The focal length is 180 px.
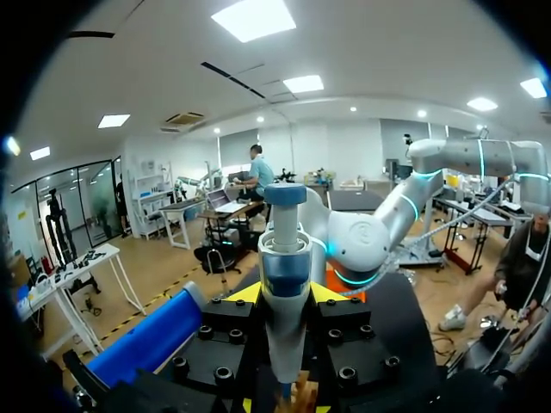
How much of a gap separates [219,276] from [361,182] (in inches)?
125.93

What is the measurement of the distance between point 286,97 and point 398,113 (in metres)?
2.834

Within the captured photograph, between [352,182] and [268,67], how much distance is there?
2801 millimetres

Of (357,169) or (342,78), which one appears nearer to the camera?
(342,78)

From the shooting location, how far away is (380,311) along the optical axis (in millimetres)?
469

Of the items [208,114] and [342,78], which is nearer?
[342,78]

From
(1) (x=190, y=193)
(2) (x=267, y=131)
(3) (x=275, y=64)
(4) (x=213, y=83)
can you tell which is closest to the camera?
(3) (x=275, y=64)

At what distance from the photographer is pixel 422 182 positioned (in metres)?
0.396

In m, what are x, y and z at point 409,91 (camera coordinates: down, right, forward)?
(-2.281, 2.309, 2.183)

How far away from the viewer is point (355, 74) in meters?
2.017

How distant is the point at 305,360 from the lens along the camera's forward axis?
0.346m

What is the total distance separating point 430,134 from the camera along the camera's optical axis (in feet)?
12.156

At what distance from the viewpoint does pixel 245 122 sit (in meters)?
4.469

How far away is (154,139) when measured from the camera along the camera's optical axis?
3.698 m

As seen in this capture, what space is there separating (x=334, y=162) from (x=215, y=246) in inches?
172.08

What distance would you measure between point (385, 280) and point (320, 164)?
4.693 metres

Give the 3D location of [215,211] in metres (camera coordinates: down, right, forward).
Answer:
(-0.046, -0.817, 2.081)

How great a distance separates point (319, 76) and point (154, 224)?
15.101ft

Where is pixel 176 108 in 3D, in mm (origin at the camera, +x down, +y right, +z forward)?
(-2044, -2075, 2618)

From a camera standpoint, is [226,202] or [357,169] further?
[357,169]

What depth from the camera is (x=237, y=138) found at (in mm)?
5638

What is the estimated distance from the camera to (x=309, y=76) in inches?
83.99

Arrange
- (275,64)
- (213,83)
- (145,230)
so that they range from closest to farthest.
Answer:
1. (275,64)
2. (213,83)
3. (145,230)
